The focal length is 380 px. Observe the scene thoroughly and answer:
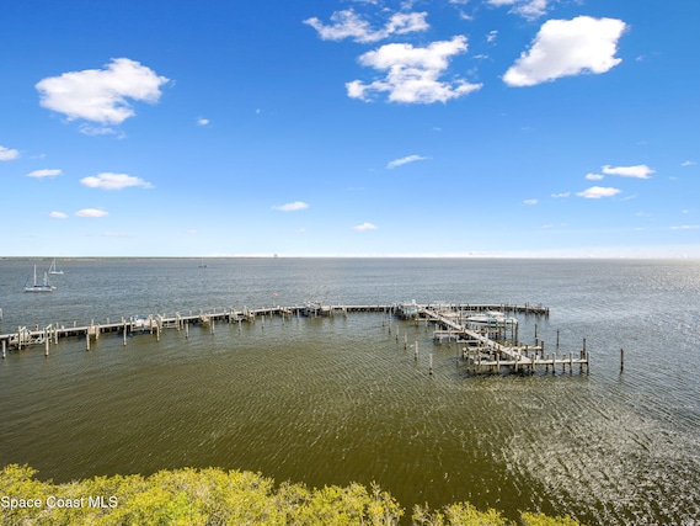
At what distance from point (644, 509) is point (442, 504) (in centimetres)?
965

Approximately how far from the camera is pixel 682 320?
65.2 m

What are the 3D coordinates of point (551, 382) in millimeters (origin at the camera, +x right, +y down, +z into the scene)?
(18622, 11112, 35727)

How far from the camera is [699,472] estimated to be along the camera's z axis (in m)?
21.6

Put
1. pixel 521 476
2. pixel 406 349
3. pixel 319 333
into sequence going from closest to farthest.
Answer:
pixel 521 476
pixel 406 349
pixel 319 333

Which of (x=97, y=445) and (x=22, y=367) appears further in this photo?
(x=22, y=367)

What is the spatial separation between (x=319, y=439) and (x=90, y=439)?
47.5ft

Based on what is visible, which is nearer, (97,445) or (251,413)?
(97,445)

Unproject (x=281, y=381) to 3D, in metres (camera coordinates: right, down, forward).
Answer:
(-6.33, 10.90, 35.04)

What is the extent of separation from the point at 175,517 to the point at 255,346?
121 ft

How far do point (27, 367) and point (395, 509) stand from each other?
4035 centimetres

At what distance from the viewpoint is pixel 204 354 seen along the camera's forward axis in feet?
146

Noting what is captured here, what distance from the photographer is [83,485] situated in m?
14.4

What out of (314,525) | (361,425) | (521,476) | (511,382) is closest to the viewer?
(314,525)

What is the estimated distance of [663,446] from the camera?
2425 cm

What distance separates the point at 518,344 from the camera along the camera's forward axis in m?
48.3

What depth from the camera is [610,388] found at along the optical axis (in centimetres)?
3401

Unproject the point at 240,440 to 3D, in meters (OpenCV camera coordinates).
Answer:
(-6.94, 11.26, 24.15)

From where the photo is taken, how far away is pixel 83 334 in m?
52.2

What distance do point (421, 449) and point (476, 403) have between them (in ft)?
29.1

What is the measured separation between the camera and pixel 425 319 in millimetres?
63797

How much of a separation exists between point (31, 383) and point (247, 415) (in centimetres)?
2183

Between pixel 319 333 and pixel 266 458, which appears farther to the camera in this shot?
pixel 319 333
